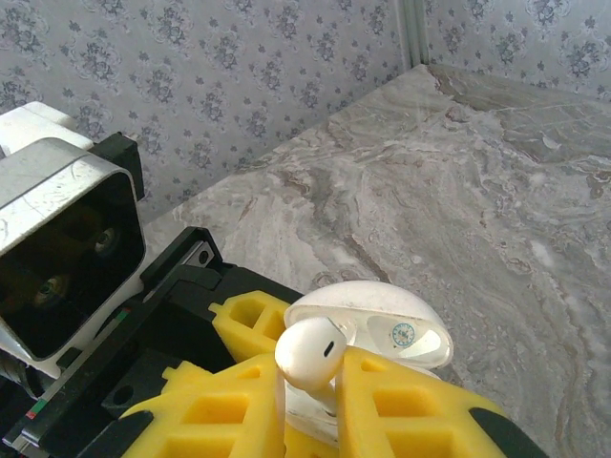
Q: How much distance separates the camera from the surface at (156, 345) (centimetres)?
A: Depth: 13.0 cm.
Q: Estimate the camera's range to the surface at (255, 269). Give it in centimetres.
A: 45.2 cm, roughly.
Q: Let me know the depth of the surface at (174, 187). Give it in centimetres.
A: The camera is 65.6 cm from the surface at (174, 187).
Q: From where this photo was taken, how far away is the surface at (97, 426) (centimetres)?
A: It's roughly 11.2 cm from the lens.
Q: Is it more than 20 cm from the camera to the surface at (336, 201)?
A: yes
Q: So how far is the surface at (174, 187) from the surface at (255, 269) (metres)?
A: Just about 0.293 m.
